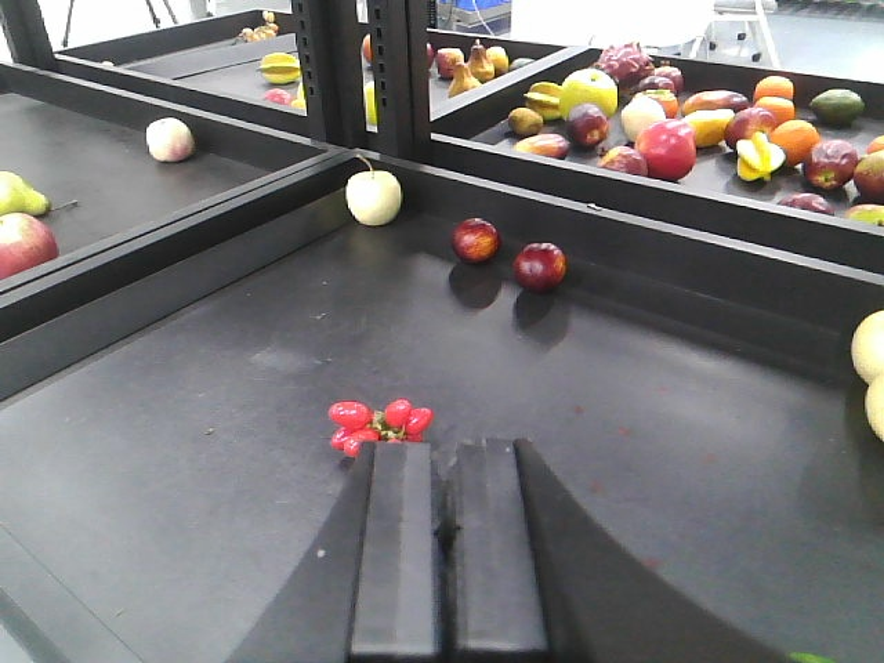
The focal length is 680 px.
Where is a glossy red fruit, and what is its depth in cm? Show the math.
Location: (351, 415)
Edge pixels: (331, 407), (370, 420)
Size in the image = √((370 − 331)² + (420 − 407)²) = 41 px
Actual size ≈ 3.7 cm
Distance = focal length × actual size ÷ size in the image = 680 × 3.7 ÷ 41 = 61.4 cm
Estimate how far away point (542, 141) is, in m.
1.116
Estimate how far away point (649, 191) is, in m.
0.923
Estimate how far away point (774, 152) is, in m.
1.058
